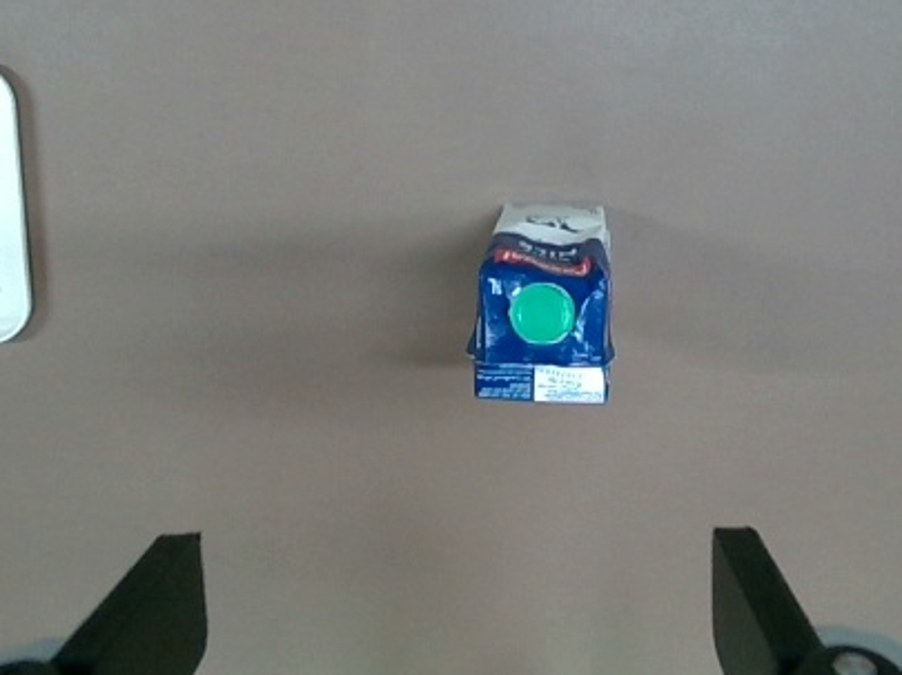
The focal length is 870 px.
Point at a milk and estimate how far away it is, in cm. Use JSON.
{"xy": [544, 328], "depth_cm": 45.4}
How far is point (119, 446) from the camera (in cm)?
70.2
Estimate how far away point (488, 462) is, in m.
0.689
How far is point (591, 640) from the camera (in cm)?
71.0
